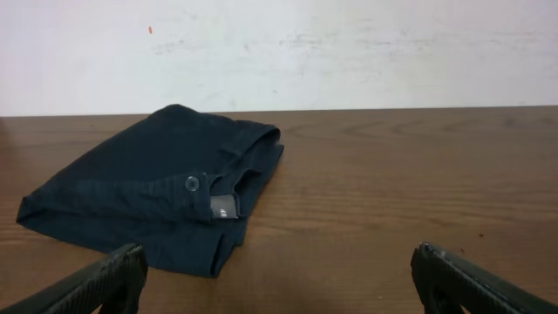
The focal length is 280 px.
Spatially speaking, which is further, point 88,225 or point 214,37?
point 214,37

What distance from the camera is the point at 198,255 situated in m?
0.267

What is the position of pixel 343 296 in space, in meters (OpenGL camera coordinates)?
(0.057, -0.127, -0.258)

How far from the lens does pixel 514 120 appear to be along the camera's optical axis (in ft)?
1.884

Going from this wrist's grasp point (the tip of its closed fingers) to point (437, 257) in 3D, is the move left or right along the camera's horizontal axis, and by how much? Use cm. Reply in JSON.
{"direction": "right", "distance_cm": 4.7}

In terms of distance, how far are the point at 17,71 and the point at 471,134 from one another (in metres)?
0.861

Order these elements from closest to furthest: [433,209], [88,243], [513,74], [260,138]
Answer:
[88,243]
[433,209]
[260,138]
[513,74]

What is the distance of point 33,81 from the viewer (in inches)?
21.27

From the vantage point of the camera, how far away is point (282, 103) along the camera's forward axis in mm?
595

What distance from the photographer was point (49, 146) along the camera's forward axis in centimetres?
48.4

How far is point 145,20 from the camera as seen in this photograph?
0.496 meters

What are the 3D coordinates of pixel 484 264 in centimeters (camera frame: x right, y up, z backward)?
(20.7, -10.9, -28.5)

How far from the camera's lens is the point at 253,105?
1.948 ft

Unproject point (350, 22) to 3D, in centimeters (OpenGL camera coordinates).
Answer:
(12.9, 24.9, -51.8)

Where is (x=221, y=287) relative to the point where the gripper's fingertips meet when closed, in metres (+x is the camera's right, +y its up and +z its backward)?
(-0.055, -0.088, -0.170)

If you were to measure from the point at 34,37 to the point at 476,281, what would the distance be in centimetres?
69.6

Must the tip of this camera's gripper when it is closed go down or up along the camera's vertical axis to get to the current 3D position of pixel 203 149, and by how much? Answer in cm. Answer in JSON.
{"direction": "up", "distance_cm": 4.5}

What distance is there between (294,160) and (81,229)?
0.284 m

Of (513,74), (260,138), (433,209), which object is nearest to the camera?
(433,209)

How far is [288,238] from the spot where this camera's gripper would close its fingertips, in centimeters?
22.6

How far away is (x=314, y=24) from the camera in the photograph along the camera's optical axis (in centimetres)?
51.7

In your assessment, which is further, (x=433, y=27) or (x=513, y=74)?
(x=513, y=74)

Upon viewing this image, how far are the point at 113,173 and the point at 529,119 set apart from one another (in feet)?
2.492

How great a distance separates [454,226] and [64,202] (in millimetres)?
434

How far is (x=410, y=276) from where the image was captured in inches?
10.79

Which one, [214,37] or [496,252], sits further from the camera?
[214,37]

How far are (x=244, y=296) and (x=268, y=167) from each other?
181 mm
